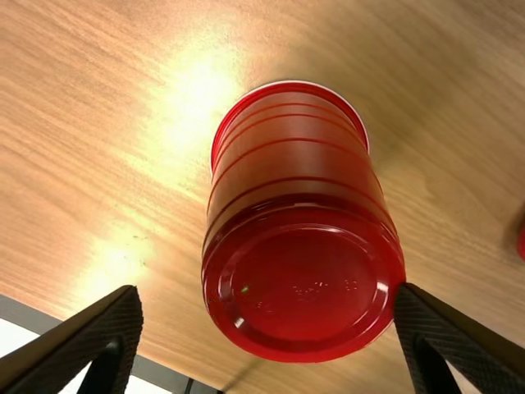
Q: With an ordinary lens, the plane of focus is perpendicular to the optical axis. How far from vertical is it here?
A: approximately 62 degrees
